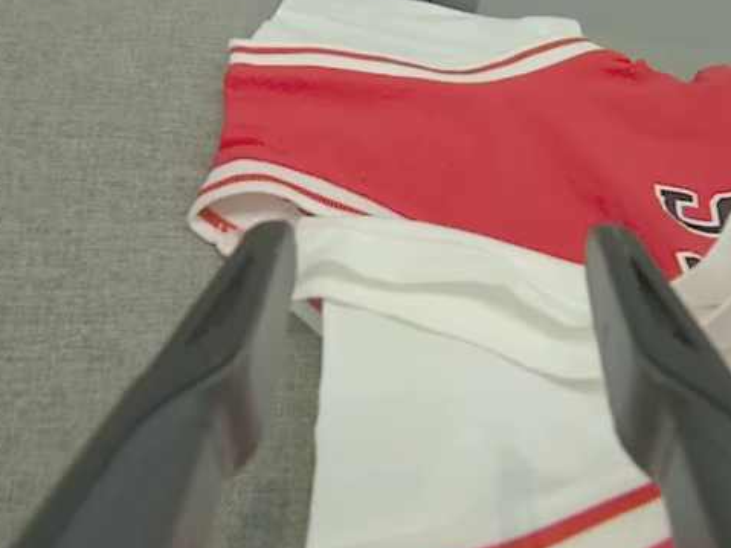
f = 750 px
Q1. Let me know the depth of the surface at (177, 422). I need it in millimeters. Roughly is fine. Just the number.
A1. 77

Q2. From the viewpoint of this shot, is the surface at (438, 330) under 410mm away? (yes/no)
A2. Yes.

Q3. Between the surface at (403, 425) and the surface at (141, 518), what's closest to the camera?
A3. surface at (141, 518)

Q4. Check if the surface at (466, 525) is closer to camera than the surface at (350, 132). (yes/no)
A4. Yes.

Q5. camera to the surface at (185, 249) distance pls
I need it in millimeters. Roughly is fine. Just the number.
A5. 197

Q6. Next, the distance between the surface at (185, 249) and the surface at (141, 518). I need it in millimeters. Roughly is fine. Just the number.
A6. 133

Q7. Please compute the straight-line distance between the surface at (177, 422) and the surface at (403, 425). I need it in millimeters. Roughly is fine. Just the number.
A7. 82

